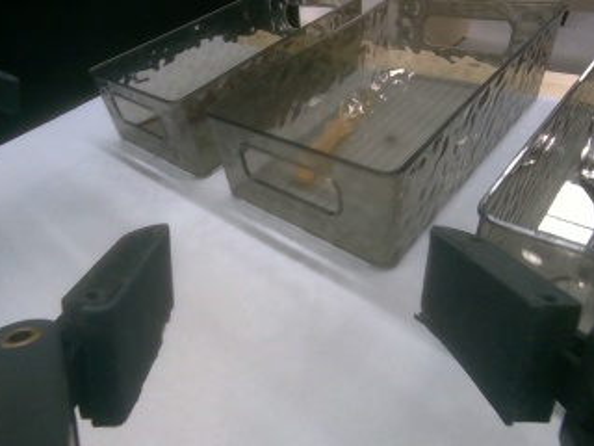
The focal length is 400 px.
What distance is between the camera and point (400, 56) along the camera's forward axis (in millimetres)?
441

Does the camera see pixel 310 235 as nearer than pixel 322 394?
No

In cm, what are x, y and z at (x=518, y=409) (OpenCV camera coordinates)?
(3.9, 3.3, 7.5)

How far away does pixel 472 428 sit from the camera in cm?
18.9

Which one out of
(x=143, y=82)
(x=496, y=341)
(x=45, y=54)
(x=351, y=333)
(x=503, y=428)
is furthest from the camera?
(x=45, y=54)

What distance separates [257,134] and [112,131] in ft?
0.902

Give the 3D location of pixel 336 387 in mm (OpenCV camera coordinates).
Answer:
(20, 84, 208)

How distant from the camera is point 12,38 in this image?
26.64 inches

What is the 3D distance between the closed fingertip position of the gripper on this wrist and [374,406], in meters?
0.126

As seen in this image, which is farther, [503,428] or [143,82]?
[143,82]

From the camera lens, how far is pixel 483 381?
0.082 m

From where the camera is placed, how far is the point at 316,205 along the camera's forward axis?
26.3 centimetres

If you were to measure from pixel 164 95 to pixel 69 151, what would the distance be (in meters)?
0.123

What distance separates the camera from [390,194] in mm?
215

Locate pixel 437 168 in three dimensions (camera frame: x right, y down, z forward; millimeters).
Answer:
(82, -32, 246)

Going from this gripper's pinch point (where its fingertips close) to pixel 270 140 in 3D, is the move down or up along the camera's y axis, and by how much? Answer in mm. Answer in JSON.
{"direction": "up", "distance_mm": 57}

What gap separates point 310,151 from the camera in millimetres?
230

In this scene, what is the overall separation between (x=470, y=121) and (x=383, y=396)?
0.563 feet

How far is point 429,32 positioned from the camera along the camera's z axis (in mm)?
413

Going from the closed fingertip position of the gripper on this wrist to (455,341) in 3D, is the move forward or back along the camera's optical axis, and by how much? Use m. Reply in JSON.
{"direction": "back", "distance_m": 0.022}

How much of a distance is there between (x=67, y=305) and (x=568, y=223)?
293 millimetres

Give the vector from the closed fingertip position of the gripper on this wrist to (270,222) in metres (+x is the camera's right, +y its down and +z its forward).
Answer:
(-0.019, -0.007, 0.191)

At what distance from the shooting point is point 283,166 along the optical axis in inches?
11.11

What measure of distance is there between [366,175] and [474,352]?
137 millimetres

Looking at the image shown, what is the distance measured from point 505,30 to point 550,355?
1.256 ft

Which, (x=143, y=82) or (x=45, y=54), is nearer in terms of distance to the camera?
(x=143, y=82)

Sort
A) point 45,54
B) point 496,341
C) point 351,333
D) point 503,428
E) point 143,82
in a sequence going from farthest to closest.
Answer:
point 45,54 > point 143,82 > point 351,333 > point 503,428 > point 496,341
